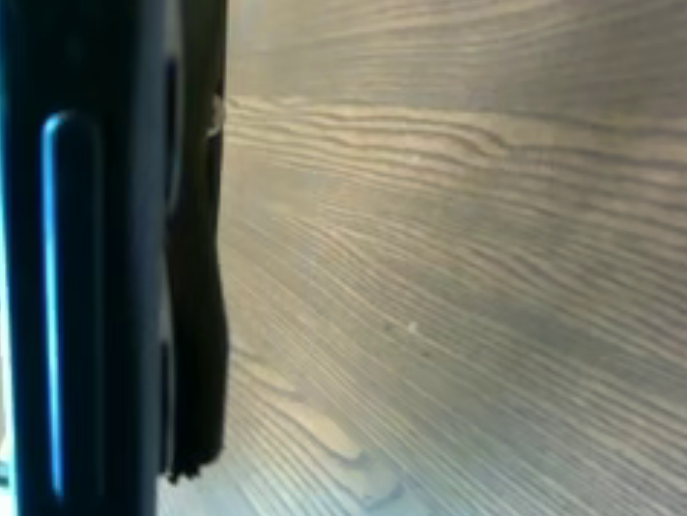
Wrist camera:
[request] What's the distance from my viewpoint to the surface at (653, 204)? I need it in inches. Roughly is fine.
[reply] 13 inches
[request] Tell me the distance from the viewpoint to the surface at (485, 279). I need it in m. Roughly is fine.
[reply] 0.40 metres
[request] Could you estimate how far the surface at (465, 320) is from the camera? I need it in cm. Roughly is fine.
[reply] 41 centimetres
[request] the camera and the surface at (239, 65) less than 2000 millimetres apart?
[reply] yes
